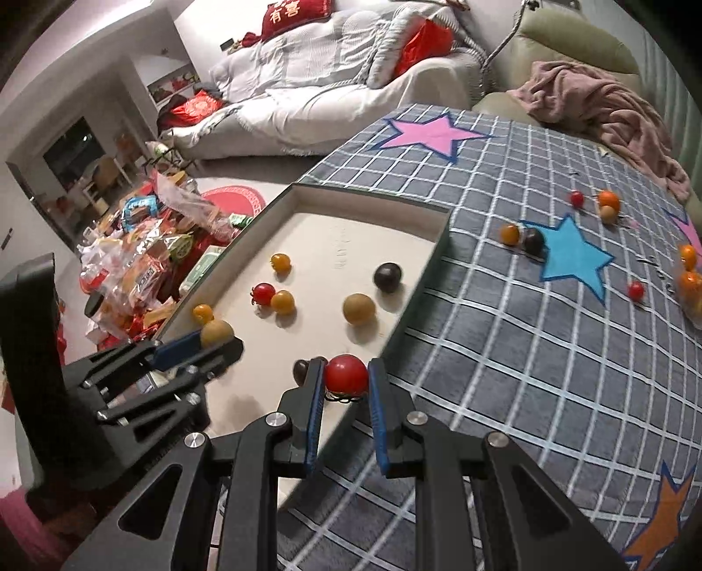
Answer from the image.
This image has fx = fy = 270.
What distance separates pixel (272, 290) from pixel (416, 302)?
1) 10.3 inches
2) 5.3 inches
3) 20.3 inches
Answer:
2
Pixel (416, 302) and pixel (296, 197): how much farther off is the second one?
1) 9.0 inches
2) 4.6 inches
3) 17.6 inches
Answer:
2
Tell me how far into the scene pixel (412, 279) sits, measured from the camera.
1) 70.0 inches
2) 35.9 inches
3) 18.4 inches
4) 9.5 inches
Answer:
4
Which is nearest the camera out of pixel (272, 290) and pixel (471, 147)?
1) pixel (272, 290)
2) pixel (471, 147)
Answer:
1
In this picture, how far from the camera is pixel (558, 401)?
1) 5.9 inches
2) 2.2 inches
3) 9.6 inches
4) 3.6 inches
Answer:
1
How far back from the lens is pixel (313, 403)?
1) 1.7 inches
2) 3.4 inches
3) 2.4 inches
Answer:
2
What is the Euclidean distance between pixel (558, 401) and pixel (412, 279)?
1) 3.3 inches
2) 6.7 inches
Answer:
2
